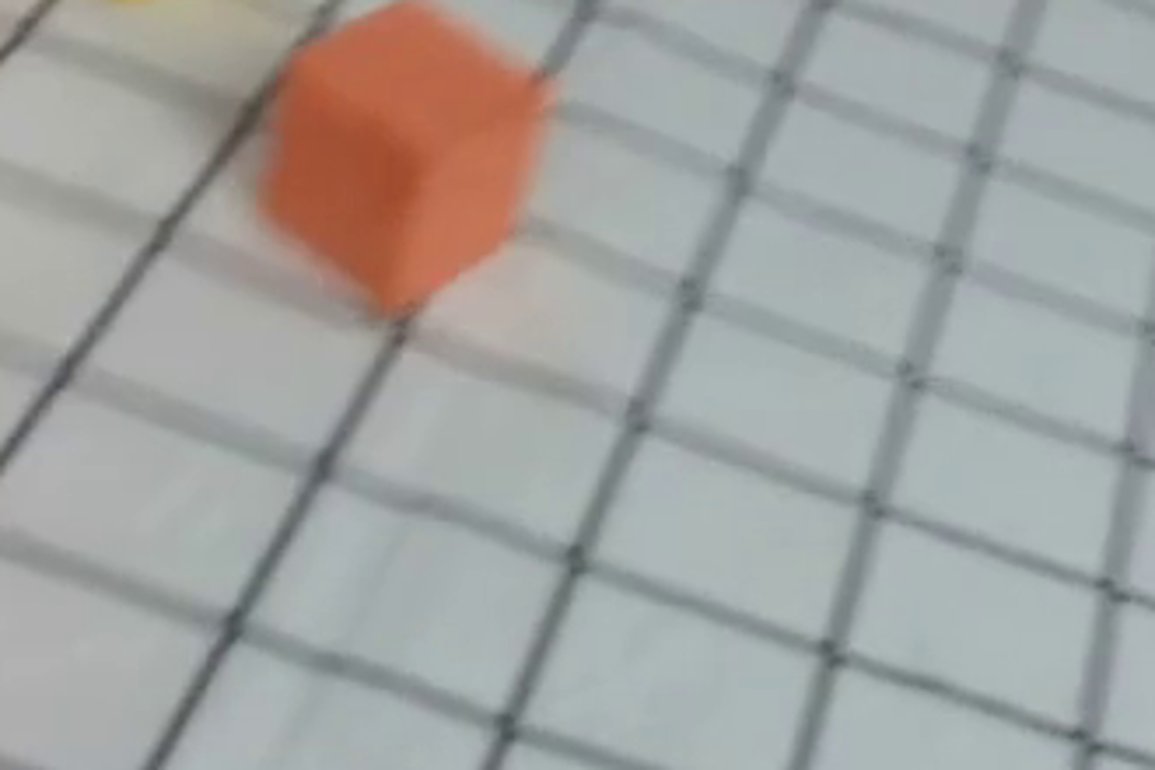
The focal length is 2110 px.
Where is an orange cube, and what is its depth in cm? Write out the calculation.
Pixel: (404, 141)
Edge pixels: (294, 58), (510, 232)
Span in pixels = √((510 - 294)² + (232 - 58)²) = 277 px
True span ≈ 5.0 cm
Depth = focal length · true span / span in pixels = 2110 · 5.0 / 277 = 38.1 cm
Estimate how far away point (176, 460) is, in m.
0.343
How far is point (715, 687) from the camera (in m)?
0.343
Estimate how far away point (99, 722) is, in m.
0.309
